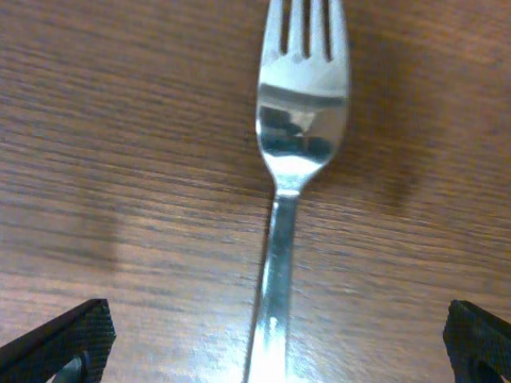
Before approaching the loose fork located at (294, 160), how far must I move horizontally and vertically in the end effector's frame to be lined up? right 6 mm, up 37 mm
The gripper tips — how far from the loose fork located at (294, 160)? 44 mm
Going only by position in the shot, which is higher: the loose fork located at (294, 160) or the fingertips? the loose fork located at (294, 160)
